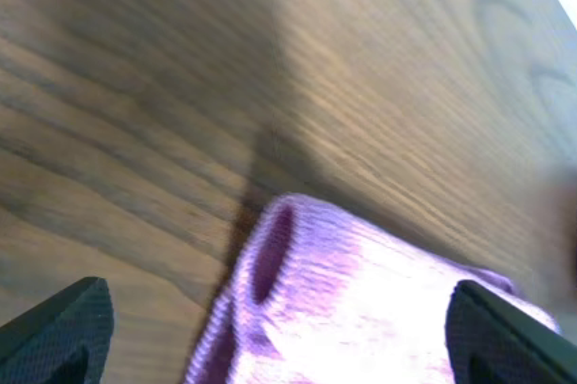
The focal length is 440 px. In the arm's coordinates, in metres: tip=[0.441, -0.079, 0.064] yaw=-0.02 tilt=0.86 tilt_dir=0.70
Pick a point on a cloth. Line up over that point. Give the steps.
Cloth: pixel (333, 301)
Where the gripper would land: (129, 251)
Offset right in the image ≈ 0.064 m
Offset up in the image ≈ -0.021 m
Image right, in the arm's axes = (cos(yaw), sin(yaw)) = (cos(-0.02), sin(-0.02)) = (1.000, -0.020)
Image up, in the arm's axes = (-sin(yaw), cos(yaw)) = (0.020, 1.000)
Move = offset right × image right + offset up × image up = 0.064 × (1.000, -0.020) + (-0.021) × (0.020, 1.000) = (0.064, -0.022) m
Target = tip + move = (0.441, -0.079) + (0.064, -0.022) = (0.505, -0.101) m
Distance to move = √(0.064² + (-0.022)²) = 0.068 m
Already lined up (within 0.02 m)? 0.068 ≥ 0.02, so no
